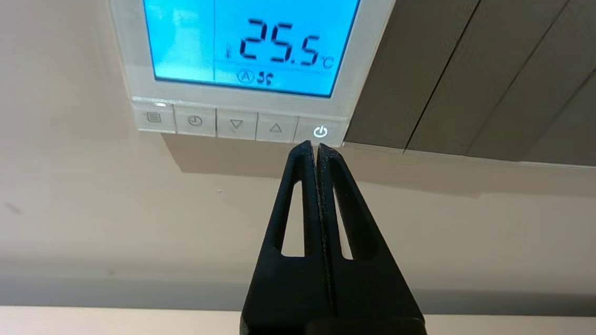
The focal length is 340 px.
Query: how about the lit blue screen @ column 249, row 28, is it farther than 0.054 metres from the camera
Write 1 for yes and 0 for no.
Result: 1
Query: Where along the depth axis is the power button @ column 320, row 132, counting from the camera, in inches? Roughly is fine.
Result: 6 inches
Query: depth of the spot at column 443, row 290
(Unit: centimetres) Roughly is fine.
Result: 32 centimetres
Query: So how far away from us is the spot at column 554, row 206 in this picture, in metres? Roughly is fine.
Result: 0.23 metres
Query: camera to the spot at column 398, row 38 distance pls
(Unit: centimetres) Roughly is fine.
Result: 12 centimetres
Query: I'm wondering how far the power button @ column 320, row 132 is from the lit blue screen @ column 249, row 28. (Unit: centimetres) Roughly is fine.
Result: 5 centimetres
